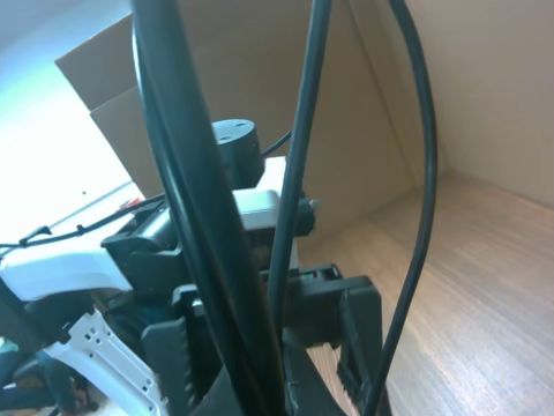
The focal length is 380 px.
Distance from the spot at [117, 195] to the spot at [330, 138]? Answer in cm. about 168cm
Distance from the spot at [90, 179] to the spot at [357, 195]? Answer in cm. about 182cm
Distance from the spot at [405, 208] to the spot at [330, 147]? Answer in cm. about 26cm
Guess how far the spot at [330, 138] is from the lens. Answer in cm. about 100cm
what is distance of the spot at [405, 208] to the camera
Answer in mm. about 1021mm
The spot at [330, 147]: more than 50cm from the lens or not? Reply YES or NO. YES
